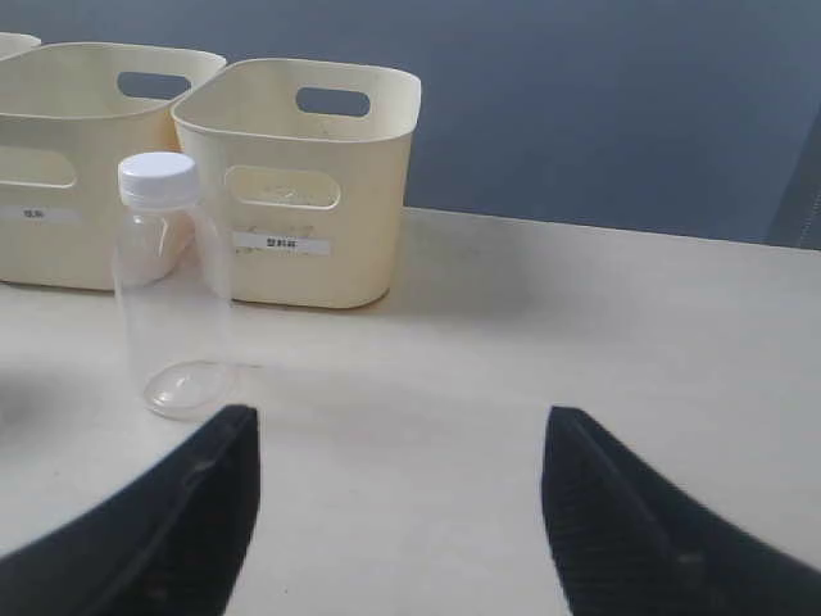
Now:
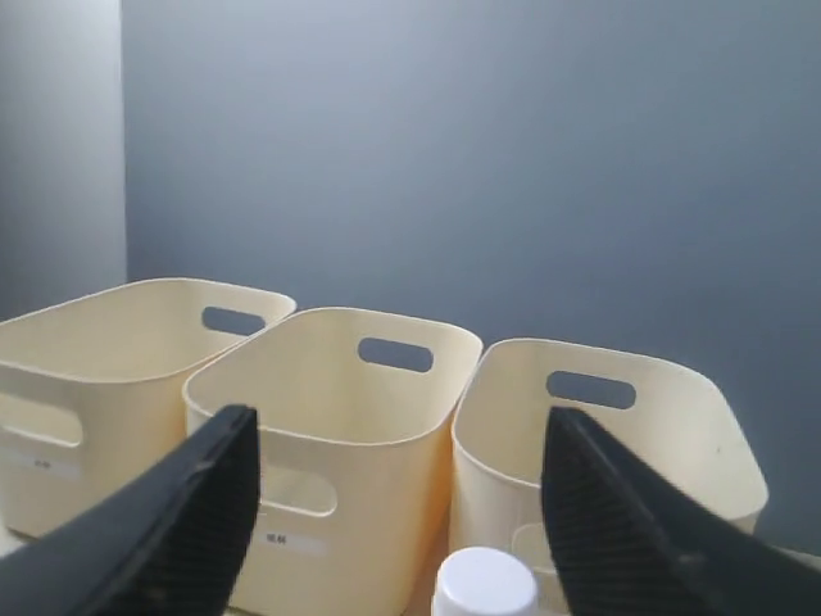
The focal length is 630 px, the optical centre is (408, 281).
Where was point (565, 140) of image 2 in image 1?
out of view
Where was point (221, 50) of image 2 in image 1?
out of view
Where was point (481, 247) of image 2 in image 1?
out of view
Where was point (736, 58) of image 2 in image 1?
out of view
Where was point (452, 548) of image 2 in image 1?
[190, 210]
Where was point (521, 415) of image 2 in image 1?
[275, 128]
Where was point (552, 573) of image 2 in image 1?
[257, 204]
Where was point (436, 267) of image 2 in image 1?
[213, 17]
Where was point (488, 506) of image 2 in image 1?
[200, 160]
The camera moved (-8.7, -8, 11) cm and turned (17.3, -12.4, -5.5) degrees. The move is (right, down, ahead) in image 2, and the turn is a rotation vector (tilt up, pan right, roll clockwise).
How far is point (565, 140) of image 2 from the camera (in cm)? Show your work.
Same point in image 1: out of view, so can't triangulate
Depth by eye ≈ 81.3 cm
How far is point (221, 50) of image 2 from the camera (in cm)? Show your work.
Same point in image 1: out of view, so can't triangulate
Depth by eye ≈ 99.6 cm
